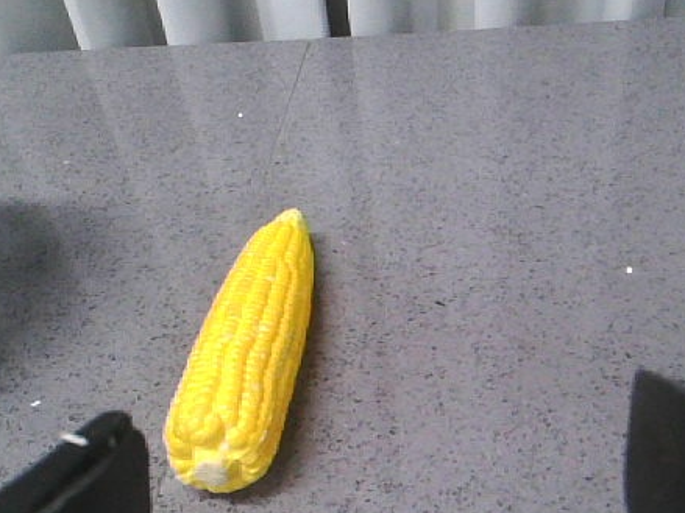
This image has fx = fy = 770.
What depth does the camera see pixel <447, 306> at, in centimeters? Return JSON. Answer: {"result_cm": 41.2}
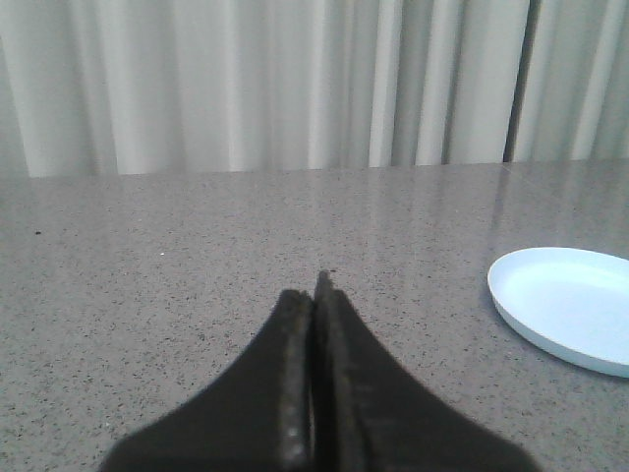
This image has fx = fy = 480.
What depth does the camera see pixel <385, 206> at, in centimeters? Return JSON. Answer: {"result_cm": 66.8}
